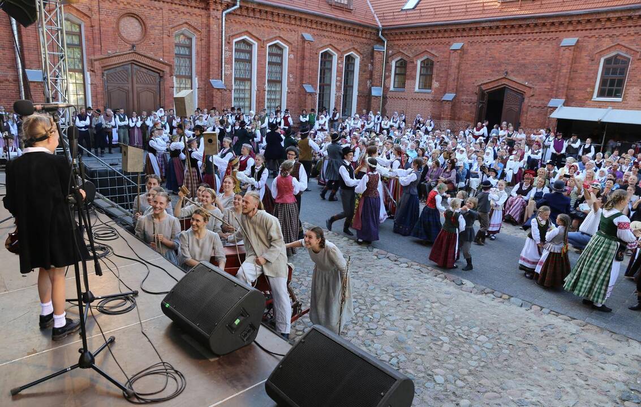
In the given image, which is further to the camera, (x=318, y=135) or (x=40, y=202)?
(x=318, y=135)

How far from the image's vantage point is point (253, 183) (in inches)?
314

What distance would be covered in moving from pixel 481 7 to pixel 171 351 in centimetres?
2200

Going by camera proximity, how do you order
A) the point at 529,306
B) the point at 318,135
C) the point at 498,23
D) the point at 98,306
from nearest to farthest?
the point at 98,306 → the point at 529,306 → the point at 318,135 → the point at 498,23

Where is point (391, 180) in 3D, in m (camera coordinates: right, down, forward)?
(1.66, -0.53, 10.30)

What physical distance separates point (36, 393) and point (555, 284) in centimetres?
655

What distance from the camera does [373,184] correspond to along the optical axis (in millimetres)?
8039

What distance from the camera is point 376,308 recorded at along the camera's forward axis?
19.1ft

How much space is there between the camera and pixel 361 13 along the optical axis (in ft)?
80.2

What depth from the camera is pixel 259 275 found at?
4.89 meters

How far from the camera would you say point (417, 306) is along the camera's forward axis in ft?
19.5

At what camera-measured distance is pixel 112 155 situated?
1536cm

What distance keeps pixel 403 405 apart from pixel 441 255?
499cm

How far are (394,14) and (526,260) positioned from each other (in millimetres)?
20576

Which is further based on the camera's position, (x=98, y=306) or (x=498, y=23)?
(x=498, y=23)

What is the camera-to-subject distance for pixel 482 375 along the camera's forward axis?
4516mm

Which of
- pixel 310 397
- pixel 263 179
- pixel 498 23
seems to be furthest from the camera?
pixel 498 23

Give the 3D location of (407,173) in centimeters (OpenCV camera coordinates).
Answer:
(181, -63, 921)

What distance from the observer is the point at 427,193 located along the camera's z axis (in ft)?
36.9

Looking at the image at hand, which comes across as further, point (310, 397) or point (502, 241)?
point (502, 241)

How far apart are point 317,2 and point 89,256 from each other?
21.0m

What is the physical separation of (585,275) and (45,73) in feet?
32.2

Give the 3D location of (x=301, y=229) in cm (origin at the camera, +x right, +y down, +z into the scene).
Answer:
(-35, 47, 802)
